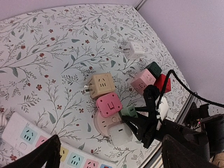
Estimate the left/right move needed to align the gripper with the white plug at (120, 134). Measure in cm. Answer: 2.6 cm to the right.
Would the gripper still be short of the white plug at (120, 134) after advancing 7 cm in the direction it points? Answer yes or no. Answer: Yes.
